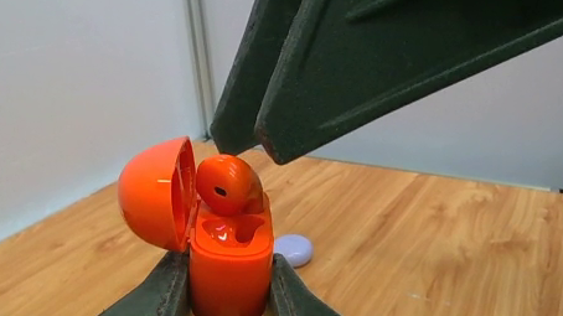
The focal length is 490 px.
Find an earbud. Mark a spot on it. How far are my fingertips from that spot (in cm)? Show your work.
Where the fingertips would meet: at (229, 259), depth ~ 14.9 cm
Earbud: at (228, 182), depth ~ 11.7 cm
Forward = object depth - fingertip depth = 11.7 - 14.9 = -3.2 cm
Right of the fingertips ~ 0.0 cm
Down from the fingertips ~ -2.2 cm
Distance = sqrt(forward**2 + right**2 + down**2) = sqrt((-3.2)**2 + 0.0**2 + (-2.2)**2) = 3.9 cm
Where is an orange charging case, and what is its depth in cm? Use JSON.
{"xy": [231, 249], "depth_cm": 11.3}
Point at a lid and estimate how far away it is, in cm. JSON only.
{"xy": [156, 195], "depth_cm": 11.3}
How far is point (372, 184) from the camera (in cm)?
71.7
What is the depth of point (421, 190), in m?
0.679
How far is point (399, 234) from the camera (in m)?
0.582
